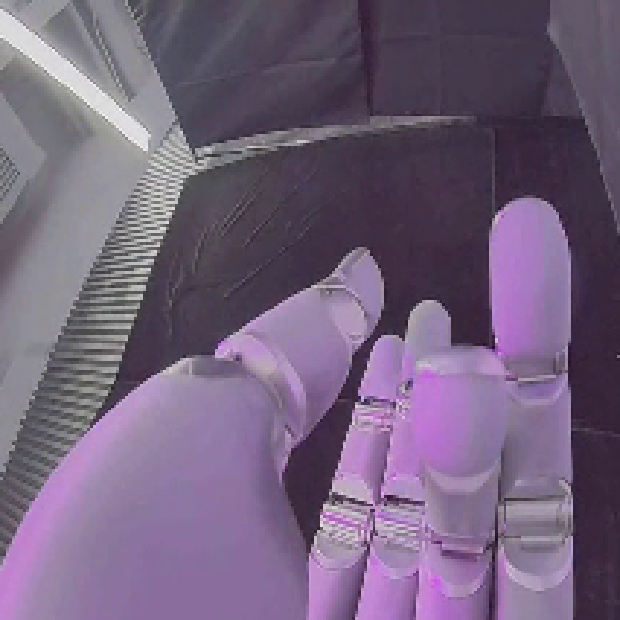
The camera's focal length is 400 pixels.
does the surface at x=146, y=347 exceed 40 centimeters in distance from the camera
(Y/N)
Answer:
Y
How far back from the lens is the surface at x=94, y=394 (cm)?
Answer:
111.6 centimeters
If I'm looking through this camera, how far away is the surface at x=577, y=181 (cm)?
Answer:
91.6 centimeters
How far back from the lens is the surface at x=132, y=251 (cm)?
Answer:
137.6 centimeters
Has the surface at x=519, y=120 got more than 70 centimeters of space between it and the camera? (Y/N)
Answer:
Y
